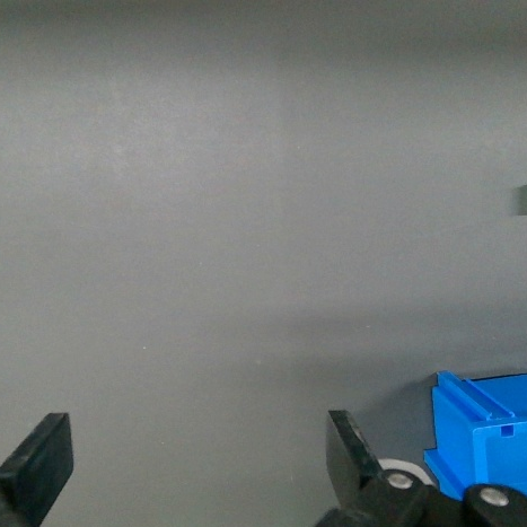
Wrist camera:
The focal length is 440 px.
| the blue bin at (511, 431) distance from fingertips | 0.444 metres. |
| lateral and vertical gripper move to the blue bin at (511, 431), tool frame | Right: 0.312 metres, down: 0.130 metres. |
